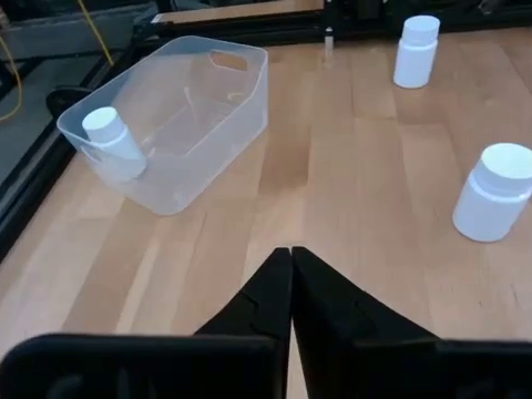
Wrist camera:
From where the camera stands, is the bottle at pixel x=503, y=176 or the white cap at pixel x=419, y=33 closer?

The bottle is the nearer one.

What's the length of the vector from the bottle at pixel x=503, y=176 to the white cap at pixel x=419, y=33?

Best guess: 21.3 cm.

